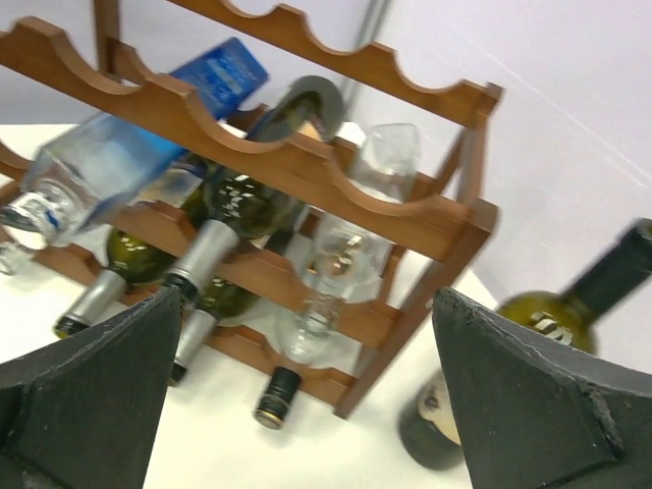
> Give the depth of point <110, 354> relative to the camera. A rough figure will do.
Roughly 9 cm
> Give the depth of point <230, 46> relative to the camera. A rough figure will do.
Roughly 46 cm
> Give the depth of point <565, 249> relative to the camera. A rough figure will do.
Roughly 54 cm
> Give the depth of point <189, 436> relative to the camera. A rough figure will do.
Roughly 38 cm
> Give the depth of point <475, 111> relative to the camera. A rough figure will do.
Roughly 41 cm
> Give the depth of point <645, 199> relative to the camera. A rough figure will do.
Roughly 46 cm
